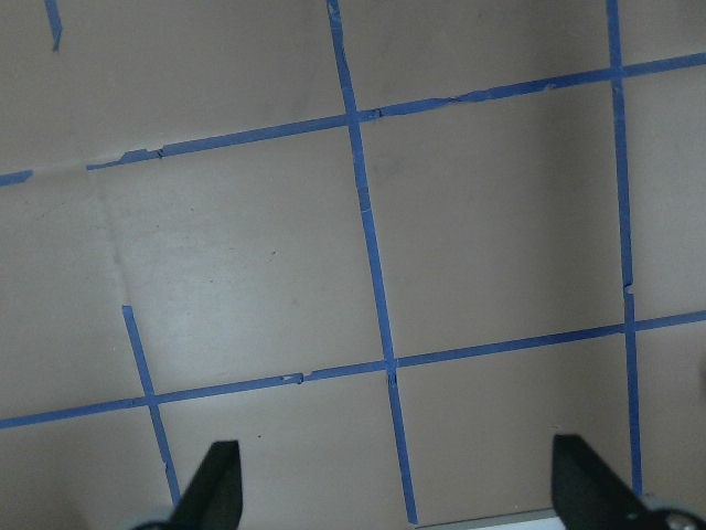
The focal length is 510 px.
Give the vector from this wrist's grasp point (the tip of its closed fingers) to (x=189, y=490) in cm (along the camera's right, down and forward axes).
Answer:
(-5.0, -0.6, -4.2)

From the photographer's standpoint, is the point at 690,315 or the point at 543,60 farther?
the point at 690,315

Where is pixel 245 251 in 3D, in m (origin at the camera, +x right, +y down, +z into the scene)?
(-0.105, -0.013, 0.492)

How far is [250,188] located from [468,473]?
36.7 centimetres

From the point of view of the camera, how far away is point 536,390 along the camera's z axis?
520 mm

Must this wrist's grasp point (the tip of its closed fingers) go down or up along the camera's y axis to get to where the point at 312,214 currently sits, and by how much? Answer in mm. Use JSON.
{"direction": "up", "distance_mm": 105}

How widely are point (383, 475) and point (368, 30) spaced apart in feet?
1.44

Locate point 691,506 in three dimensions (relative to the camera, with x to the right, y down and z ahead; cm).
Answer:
(36.1, 25.9, 54.7)

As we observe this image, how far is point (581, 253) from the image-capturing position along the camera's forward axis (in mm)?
489

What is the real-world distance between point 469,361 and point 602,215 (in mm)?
188

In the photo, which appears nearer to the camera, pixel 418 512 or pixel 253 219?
pixel 253 219

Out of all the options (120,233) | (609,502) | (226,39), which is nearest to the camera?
(609,502)

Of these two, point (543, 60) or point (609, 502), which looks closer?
point (609, 502)

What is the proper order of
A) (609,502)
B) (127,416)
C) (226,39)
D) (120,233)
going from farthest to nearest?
(127,416)
(120,233)
(226,39)
(609,502)

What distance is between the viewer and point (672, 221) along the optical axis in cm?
48.1

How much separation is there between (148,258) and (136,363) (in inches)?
4.33

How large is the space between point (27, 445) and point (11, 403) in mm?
49

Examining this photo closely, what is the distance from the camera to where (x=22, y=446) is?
0.54m

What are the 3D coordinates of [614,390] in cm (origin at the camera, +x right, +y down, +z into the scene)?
(26.3, 12.7, 51.9)

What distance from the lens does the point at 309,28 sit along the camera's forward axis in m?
0.45

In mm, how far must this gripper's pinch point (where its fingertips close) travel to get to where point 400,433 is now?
390

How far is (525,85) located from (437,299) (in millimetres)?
211

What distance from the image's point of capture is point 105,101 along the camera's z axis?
1.519ft

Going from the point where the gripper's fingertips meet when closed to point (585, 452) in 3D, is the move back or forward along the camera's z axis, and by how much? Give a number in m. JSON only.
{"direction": "back", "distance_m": 0.029}

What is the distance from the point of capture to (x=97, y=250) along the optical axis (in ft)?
1.62

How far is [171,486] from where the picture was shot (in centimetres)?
54.6

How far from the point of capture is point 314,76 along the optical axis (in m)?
0.46
